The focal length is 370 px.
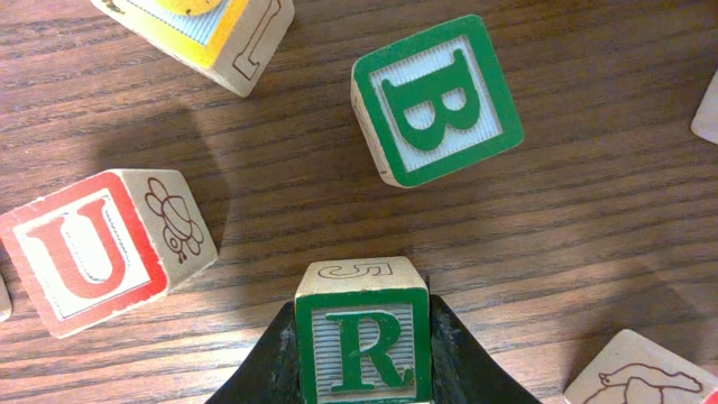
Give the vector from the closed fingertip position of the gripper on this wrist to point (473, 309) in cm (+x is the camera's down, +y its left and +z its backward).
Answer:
(-0.1, -3.7, -1.7)

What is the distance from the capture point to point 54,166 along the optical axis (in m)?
0.107

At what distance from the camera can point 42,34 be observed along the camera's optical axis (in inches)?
4.13

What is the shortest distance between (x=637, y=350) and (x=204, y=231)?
0.426ft

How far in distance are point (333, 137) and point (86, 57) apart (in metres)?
0.076

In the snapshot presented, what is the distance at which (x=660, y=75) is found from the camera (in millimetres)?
109

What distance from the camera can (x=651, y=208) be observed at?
111mm

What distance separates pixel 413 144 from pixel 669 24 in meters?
0.096

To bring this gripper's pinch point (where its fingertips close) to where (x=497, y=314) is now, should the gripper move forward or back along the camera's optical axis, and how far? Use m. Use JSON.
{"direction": "forward", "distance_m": 0.018}

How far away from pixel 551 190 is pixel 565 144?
15 mm

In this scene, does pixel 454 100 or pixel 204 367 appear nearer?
pixel 454 100

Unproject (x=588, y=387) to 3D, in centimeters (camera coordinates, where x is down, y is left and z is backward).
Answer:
(5.6, -7.0, -10.9)

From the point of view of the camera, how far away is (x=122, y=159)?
10.7 cm

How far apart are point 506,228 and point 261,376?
0.268 feet

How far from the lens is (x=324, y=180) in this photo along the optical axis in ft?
0.357

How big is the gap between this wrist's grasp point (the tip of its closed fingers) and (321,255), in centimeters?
2.6

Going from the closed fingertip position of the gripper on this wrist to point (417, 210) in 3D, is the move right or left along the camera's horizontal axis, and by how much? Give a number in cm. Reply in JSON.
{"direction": "right", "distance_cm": 1.9}

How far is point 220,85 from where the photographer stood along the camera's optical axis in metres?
0.107

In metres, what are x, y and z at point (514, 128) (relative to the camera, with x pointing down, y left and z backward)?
(-0.016, -0.034, -0.079)

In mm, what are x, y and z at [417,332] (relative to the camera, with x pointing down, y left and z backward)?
(30, -14, -81)

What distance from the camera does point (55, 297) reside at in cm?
7.9

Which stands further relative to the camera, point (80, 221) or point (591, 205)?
point (591, 205)

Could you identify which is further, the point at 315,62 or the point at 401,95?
the point at 315,62

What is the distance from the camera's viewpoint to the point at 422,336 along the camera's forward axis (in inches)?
3.19

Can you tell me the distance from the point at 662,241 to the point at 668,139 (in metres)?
0.032
